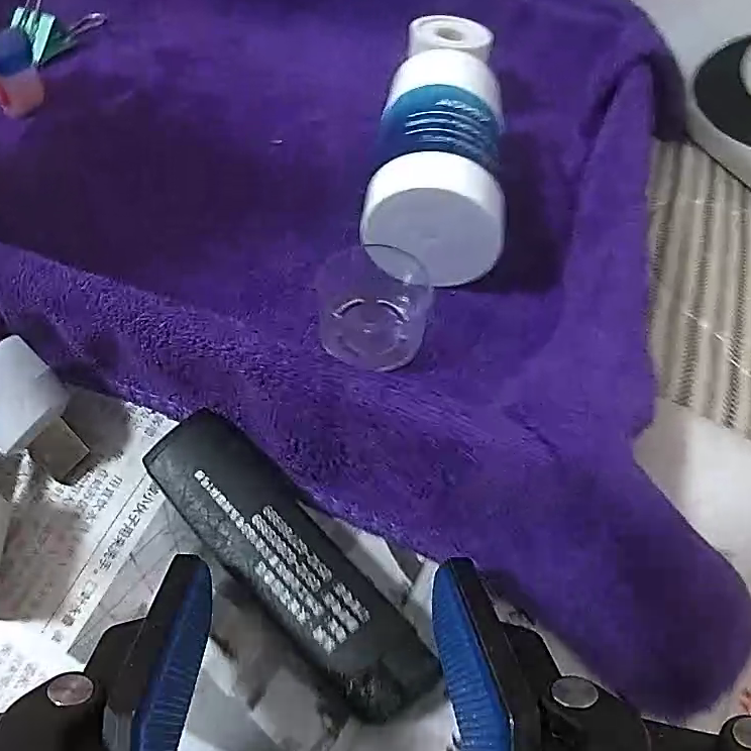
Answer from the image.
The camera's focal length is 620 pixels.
1. After mirroring the image left-to-right, is the purple towel at pixel (149, 226) on the right or left side?
[1] right [2] left
[1] right
2. To find the purple towel at pixel (149, 226) in a copy of this photo rotated 180 degrees, should you look on the right or left?
[1] left [2] right
[2] right
